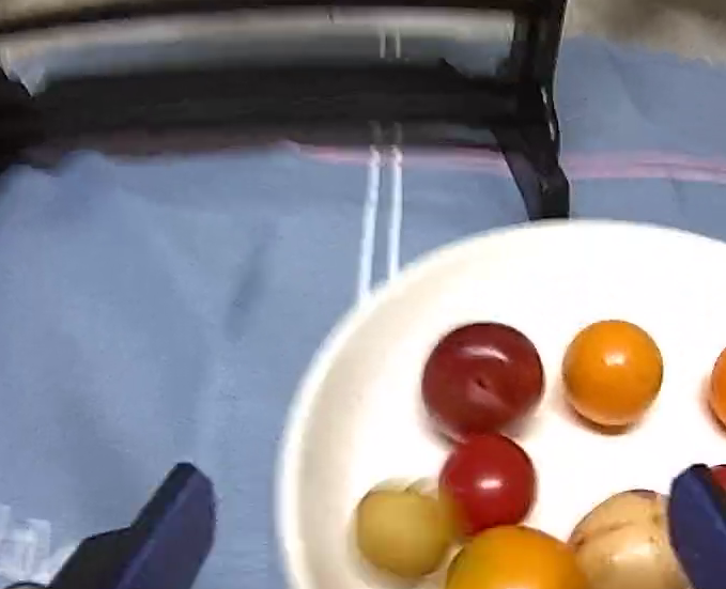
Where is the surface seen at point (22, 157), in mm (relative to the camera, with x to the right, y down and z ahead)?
(-230, -90, 392)

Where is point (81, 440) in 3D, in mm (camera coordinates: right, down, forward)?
(-105, 53, 224)

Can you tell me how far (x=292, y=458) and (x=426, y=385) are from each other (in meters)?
0.051

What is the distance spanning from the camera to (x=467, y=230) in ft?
1.091

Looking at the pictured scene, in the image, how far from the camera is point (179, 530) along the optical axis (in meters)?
0.098

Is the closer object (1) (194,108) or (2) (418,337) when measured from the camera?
(2) (418,337)

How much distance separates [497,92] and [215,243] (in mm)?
179

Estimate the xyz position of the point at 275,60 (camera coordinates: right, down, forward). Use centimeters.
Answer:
(-5.2, -13.3, 35.9)

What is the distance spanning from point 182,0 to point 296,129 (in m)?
0.111

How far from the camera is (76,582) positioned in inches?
3.14

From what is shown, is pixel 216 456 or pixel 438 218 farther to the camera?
pixel 438 218

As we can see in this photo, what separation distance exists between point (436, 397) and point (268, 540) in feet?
0.237

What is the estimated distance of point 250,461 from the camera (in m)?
0.222

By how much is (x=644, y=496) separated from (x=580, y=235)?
0.132 meters

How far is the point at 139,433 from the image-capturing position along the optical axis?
0.230 m

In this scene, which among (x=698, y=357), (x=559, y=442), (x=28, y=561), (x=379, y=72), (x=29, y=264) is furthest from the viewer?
(x=379, y=72)

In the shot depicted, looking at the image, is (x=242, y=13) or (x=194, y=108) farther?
(x=194, y=108)

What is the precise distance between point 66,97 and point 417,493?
0.320 meters

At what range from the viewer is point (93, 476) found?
8.32 inches

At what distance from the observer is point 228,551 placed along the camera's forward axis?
0.198 meters

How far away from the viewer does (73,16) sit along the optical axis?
325 millimetres

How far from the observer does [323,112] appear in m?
0.367

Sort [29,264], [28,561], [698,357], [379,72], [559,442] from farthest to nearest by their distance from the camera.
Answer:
[379,72] > [29,264] > [698,357] > [559,442] > [28,561]
